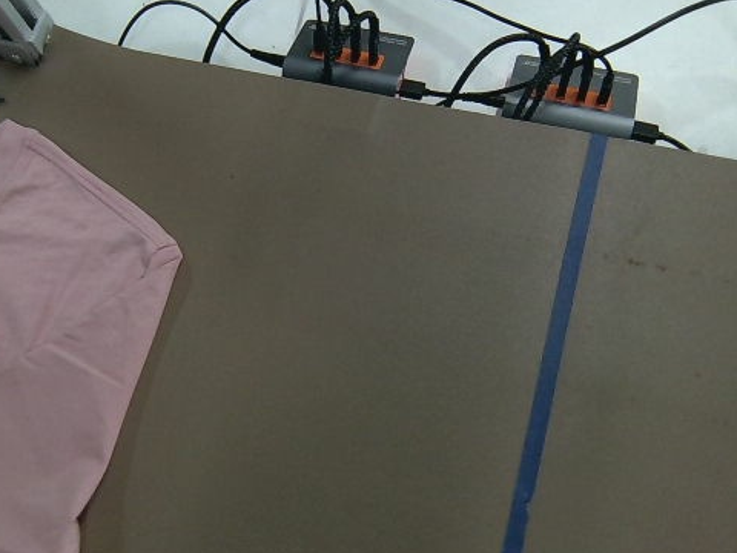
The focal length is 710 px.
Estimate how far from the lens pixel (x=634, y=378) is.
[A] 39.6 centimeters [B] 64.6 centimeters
A
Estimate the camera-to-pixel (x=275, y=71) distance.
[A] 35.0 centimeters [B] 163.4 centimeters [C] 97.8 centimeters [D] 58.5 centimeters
D
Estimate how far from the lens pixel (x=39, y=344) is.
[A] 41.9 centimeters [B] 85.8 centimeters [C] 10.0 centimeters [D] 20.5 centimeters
A
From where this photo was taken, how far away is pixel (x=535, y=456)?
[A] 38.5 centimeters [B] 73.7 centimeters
A
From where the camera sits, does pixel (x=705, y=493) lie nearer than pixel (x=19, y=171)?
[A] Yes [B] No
A
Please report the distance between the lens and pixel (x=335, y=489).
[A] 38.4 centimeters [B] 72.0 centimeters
A
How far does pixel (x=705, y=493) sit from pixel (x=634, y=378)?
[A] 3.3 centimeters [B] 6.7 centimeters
B
